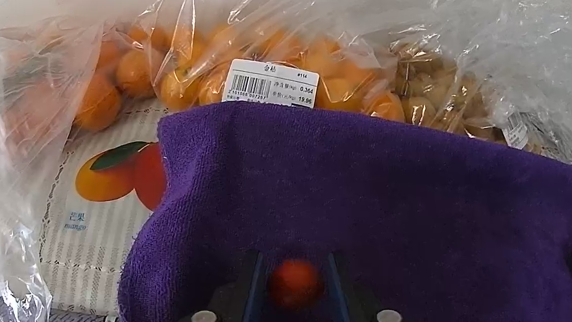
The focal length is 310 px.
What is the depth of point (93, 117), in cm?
17.6
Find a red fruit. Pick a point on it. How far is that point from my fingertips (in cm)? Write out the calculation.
Where the fingertips would meet: pixel (294, 261), depth ≈ 13.1 cm
Red fruit: pixel (294, 282), depth ≈ 12.1 cm
Forward = object depth − fingertip depth = 12.1 − 13.1 = -1.0 cm
Right of the fingertips ≈ 0.0 cm
Down from the fingertips ≈ 0.7 cm
Total distance = √(forward² + right² + down²) = √((-1.0)² + 0.0² + 0.7²) = 1.2 cm
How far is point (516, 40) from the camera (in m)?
0.185
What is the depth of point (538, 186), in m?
0.164
